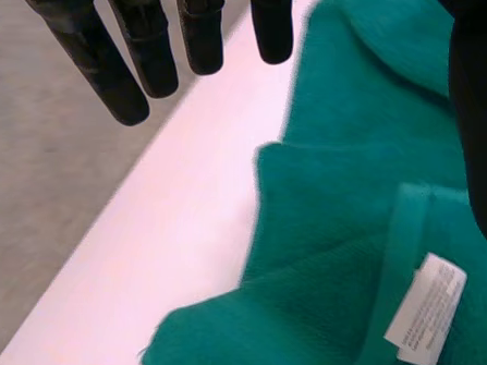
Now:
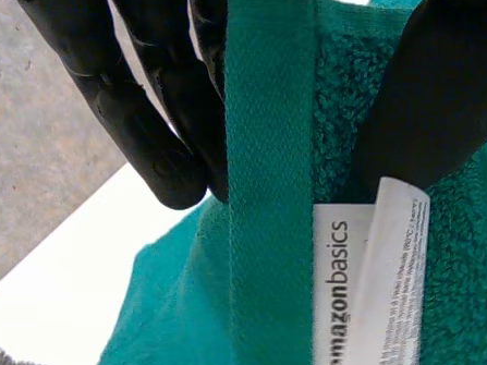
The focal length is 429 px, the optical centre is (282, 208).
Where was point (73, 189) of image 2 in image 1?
[51, 254]
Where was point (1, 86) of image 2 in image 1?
out of view
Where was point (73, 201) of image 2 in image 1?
[54, 264]
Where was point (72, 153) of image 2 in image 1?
[44, 222]
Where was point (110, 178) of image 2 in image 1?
[84, 235]
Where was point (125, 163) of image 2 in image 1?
[95, 219]
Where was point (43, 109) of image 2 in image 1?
[8, 189]
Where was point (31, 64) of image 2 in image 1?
out of view
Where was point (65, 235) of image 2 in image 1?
[58, 300]
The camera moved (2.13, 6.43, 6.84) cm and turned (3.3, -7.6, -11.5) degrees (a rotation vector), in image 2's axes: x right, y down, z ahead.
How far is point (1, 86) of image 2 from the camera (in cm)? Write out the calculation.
In image 1: out of view, so can't triangulate
Estimated depth ≈ 47.0 cm
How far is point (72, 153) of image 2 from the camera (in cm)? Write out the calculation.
In image 1: (44, 222)
Lens distortion: small
Without the rotation = (44, 222) rotated by (-3.3, 7.6, 11.5) degrees = (113, 206)
Parallax in y = 206 - 153 = 53 px
Pixels from centre = 206 - 208 = -2 px
Depth = (focal length × move down - pixels from centre × move ahead) / parallax = (429 × 6.43 - (-2) × 6.84) / 53 = (2758.47 - (-13.68)) / 53 = 2772.15 / 53 = 52.3 cm
